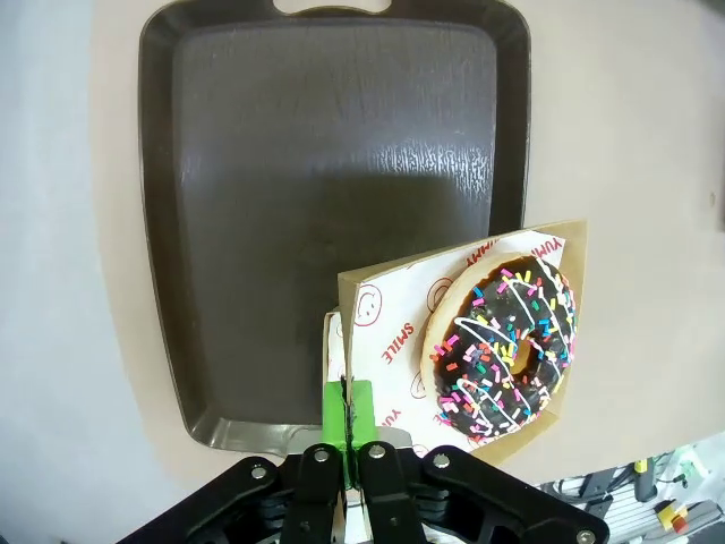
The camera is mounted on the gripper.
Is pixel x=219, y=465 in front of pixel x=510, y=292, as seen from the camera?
no
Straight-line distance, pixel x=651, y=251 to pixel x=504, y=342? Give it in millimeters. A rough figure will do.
about 278 mm
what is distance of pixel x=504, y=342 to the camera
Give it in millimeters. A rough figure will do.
about 167 mm
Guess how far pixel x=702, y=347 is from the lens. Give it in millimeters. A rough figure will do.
about 372 mm
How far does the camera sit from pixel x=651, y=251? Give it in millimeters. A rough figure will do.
about 328 mm
